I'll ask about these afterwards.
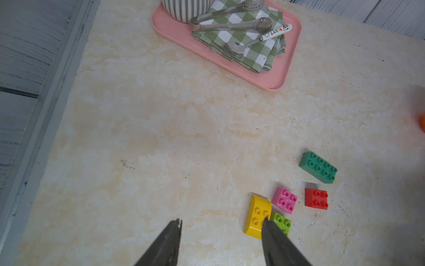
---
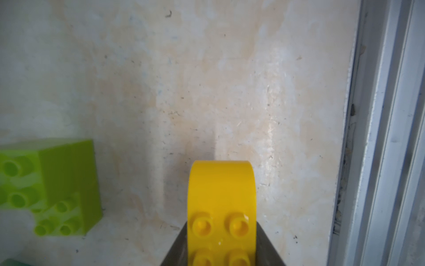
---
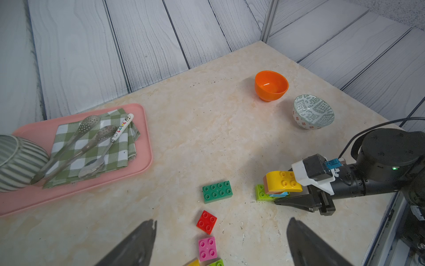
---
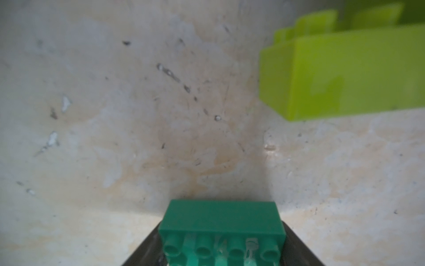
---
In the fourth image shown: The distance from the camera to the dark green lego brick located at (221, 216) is 7.8 cm.
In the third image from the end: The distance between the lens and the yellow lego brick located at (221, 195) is 6.4 cm.
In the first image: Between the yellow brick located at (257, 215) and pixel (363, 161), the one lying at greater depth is pixel (363, 161).
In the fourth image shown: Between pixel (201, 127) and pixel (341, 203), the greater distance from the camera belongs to pixel (341, 203).
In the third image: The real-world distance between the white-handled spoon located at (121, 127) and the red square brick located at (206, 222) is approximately 29.4 cm.
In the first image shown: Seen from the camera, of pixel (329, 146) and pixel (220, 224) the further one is pixel (329, 146).
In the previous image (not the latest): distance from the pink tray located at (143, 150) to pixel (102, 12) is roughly 34.0 cm
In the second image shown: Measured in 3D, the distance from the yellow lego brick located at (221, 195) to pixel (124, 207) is 10.1 cm.
